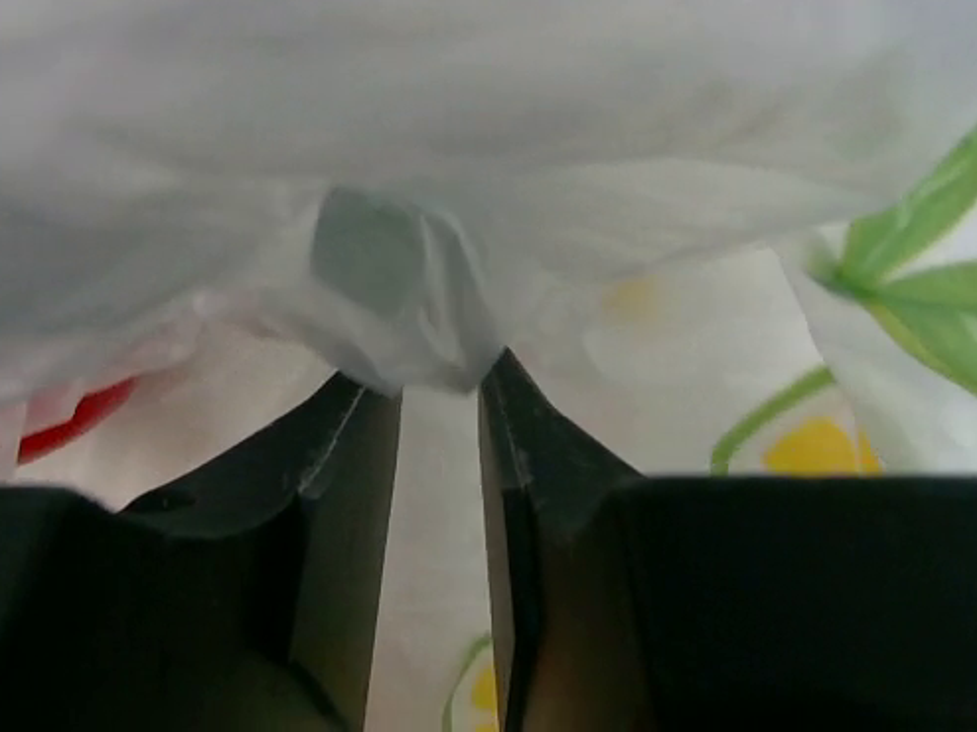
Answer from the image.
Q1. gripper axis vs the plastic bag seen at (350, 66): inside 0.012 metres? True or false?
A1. False

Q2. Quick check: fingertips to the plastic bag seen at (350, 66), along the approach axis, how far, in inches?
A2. About 3.5 inches

